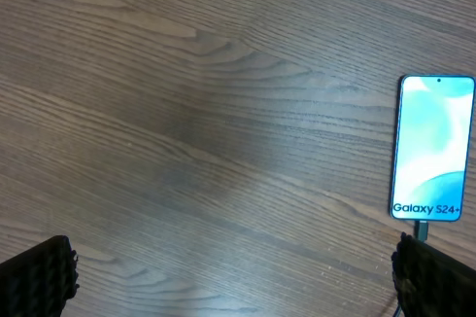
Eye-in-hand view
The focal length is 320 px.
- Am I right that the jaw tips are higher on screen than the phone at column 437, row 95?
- No.
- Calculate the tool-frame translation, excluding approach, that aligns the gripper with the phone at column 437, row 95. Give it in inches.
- You'd move 8.8 in to the right and 1.1 in down.
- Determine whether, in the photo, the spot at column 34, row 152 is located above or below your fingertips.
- In the photo, the spot at column 34, row 152 is above the fingertips.
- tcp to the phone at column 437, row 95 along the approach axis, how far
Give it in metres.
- I'd say 0.248 m.
